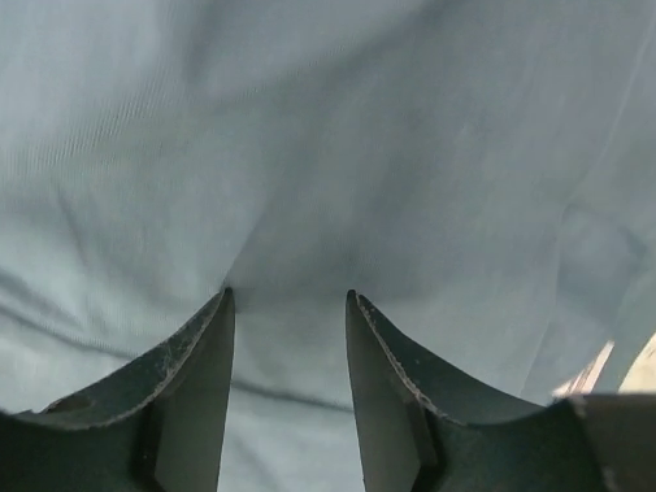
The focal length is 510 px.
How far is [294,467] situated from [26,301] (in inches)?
4.51

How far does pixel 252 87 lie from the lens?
13.1 cm

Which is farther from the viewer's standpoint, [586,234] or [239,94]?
[586,234]

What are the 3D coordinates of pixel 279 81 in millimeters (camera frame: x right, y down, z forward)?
(-13, -43, 132)

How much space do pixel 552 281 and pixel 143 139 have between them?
141 mm

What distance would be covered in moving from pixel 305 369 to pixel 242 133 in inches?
3.33

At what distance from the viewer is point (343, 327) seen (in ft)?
0.560

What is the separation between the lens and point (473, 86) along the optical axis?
0.469 feet

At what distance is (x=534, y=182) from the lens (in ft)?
0.527

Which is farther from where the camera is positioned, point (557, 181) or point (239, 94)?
point (557, 181)

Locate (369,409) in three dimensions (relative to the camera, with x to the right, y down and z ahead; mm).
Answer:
(8, 33, 105)

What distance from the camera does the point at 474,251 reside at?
0.168 meters

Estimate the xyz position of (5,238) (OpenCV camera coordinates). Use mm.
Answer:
(-89, -2, 135)

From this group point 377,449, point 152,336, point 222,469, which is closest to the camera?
point 377,449

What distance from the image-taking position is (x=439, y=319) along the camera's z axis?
17.7 centimetres

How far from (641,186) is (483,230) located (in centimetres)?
5.4

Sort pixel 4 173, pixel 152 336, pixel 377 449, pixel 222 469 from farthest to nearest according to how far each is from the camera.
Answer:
pixel 222 469 → pixel 152 336 → pixel 4 173 → pixel 377 449

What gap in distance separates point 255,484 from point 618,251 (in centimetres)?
15.7

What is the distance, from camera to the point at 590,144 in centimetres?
15.9

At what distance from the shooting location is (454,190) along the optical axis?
156 mm

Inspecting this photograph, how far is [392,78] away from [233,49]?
0.043 m

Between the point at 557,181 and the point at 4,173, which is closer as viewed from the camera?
the point at 4,173

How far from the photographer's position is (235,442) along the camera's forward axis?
0.184m
